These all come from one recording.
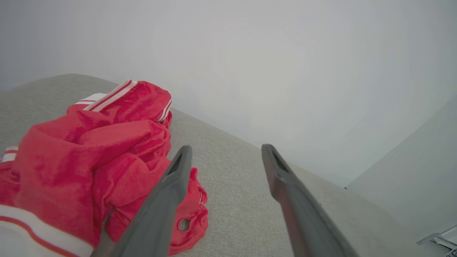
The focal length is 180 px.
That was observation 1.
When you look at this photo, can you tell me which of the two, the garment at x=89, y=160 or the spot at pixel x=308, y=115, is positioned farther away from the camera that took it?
spot at pixel x=308, y=115
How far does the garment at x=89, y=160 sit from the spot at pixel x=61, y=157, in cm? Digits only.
2.0
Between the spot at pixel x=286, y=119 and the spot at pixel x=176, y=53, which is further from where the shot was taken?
spot at pixel x=286, y=119
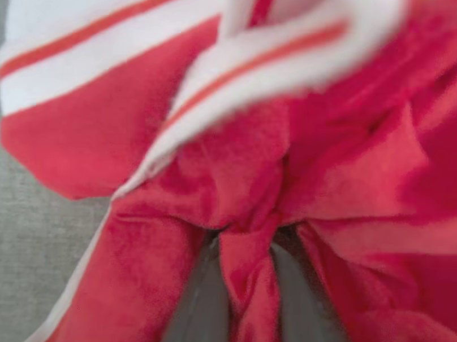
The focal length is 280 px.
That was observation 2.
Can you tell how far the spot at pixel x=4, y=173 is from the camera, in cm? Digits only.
12.2
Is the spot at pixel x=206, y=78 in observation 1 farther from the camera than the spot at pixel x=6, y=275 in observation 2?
yes
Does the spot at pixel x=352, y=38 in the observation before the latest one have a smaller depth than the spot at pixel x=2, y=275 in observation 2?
no
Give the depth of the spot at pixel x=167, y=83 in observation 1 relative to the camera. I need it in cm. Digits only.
49.3
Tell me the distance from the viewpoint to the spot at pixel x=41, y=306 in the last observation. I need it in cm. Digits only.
11.2
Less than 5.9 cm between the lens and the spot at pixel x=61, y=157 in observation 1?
no
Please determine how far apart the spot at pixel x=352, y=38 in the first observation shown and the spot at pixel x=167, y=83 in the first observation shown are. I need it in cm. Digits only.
51.8
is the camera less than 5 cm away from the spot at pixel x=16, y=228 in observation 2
no
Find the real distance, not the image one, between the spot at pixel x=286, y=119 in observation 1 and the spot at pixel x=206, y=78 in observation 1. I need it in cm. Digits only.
27.9
